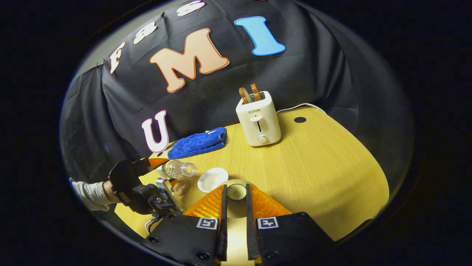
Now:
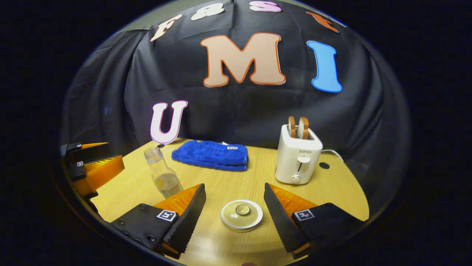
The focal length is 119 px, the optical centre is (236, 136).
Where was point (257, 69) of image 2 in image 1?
[202, 62]
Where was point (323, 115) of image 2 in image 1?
[278, 75]
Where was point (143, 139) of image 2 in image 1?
[146, 154]
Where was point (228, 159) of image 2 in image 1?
[207, 141]
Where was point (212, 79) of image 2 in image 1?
[172, 85]
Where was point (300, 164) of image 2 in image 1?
[257, 124]
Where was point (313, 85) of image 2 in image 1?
[255, 54]
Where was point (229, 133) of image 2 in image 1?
[208, 122]
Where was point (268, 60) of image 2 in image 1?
[207, 51]
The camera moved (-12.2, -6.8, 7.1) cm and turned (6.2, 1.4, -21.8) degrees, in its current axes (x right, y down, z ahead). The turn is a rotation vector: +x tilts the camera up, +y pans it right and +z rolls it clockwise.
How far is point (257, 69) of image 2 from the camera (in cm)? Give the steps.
Match in image 1: (202, 62)
Lens distortion: too large to triangulate
Estimated depth ≈ 46.0 cm
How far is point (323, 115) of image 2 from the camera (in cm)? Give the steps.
Match in image 1: (278, 75)
Lens distortion: too large to triangulate
Estimated depth ≈ 44.9 cm
